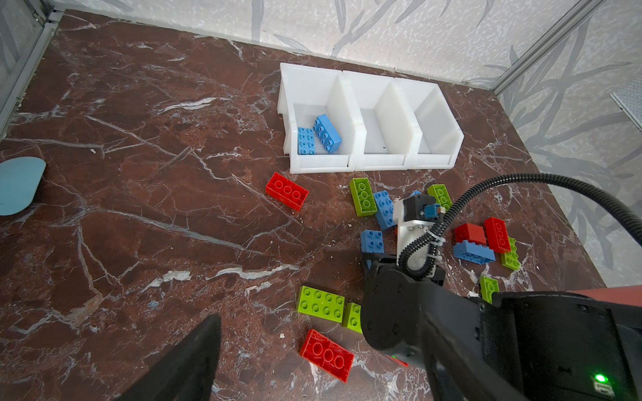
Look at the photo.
Input: From the viewpoint of someone standing in front of the camera but facing toward the lens, on which side, left or right, does the red cube lego at x=322, y=351 sit relative to the blue lego at x=466, y=251?
A. left
B. right
Output: B
Input: If the green lego at x=319, y=304 tows the blue lego at x=466, y=251 behind it, which way is the pair heading in the image, left or right?
A. right
B. left
Output: B
